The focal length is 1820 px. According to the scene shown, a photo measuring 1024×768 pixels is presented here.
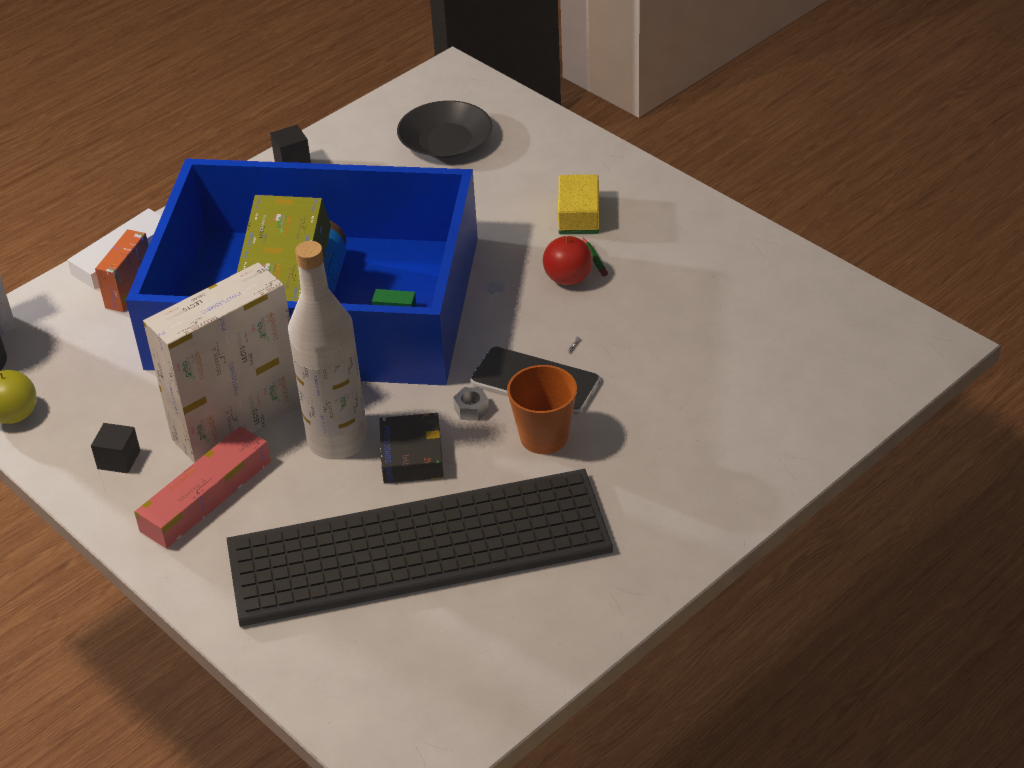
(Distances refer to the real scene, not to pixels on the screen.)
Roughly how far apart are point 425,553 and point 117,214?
186.9cm

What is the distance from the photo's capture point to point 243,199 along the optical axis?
2.522 m

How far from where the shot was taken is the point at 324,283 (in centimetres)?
207.9

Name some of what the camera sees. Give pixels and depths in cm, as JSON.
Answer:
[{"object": "box", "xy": [410, 448], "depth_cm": 219.9}, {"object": "plate", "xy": [444, 128], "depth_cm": 272.6}]

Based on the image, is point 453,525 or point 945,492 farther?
point 945,492

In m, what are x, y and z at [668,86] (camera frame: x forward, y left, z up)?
(3.915, -0.337, 0.641)

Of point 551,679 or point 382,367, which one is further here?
point 382,367

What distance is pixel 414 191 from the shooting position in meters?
2.476

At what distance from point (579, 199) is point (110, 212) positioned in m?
1.525

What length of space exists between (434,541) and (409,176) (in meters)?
0.584

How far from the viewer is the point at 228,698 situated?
9.242ft

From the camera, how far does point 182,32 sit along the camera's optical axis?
423.0cm

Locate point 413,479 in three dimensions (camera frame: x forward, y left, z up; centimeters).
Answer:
(219.7, 11.9, -11.6)

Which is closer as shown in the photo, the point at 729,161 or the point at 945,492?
the point at 945,492

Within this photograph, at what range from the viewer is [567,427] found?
220.6 centimetres

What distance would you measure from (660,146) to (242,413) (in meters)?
1.788

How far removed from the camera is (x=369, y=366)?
7.588ft

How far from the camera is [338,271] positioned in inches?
95.72
